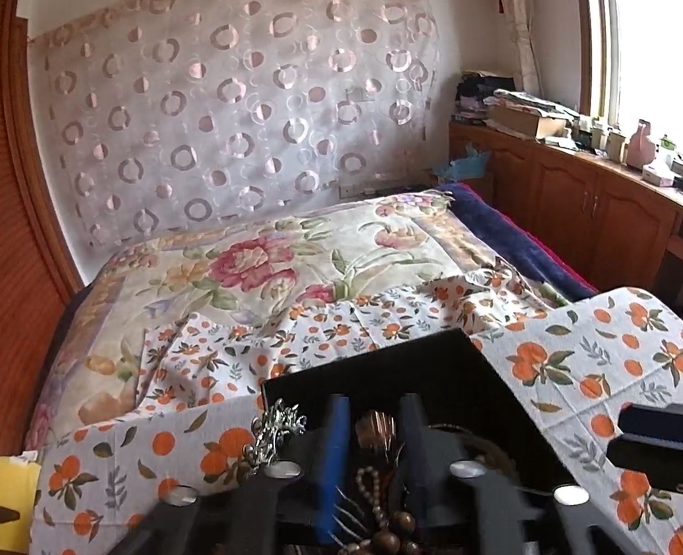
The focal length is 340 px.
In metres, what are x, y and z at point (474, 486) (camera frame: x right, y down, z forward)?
(0.030, 0.048, 0.064)

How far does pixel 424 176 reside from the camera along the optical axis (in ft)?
6.83

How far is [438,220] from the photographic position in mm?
1148

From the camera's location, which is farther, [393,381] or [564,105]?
[564,105]

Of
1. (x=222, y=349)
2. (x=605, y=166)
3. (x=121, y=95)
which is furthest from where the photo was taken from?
(x=121, y=95)

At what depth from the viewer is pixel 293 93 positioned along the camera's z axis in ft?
5.55

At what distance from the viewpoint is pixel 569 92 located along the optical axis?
1.40 metres

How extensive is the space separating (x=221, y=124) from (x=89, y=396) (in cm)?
156.6

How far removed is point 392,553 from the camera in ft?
0.37

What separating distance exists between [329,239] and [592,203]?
109.3 centimetres

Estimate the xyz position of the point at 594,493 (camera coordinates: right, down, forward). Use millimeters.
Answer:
(158, 132, 137)

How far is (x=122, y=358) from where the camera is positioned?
65.7 centimetres

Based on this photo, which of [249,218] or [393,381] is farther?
[249,218]

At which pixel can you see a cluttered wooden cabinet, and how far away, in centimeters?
(597, 203), 109.4 centimeters

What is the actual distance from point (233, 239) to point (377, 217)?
0.51 metres

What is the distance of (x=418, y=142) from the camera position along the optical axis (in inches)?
77.82

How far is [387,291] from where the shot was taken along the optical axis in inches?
31.94

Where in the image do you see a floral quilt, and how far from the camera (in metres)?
(287, 270), 0.953 metres

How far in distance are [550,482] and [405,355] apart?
112mm

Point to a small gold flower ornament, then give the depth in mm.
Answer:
(376, 431), 122 mm
